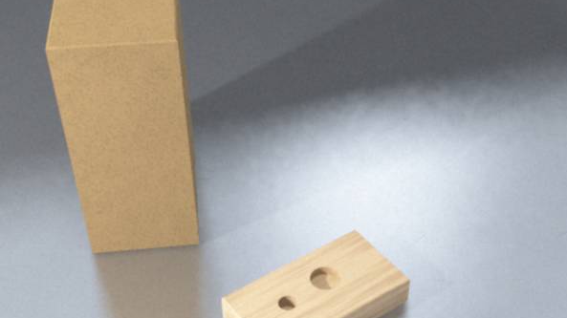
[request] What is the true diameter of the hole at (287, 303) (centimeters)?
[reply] 0.8 cm
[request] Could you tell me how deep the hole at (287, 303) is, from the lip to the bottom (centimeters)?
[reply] 0.7 cm
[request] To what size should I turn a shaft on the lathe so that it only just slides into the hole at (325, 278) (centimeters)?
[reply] 1.4 cm
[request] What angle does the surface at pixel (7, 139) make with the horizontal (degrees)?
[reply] 0 degrees
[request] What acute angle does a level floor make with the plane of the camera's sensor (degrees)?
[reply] 51 degrees
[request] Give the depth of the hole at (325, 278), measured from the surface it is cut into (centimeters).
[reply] 0.5 cm
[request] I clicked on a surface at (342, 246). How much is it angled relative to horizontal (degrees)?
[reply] 0 degrees
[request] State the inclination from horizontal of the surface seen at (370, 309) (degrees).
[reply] 90 degrees
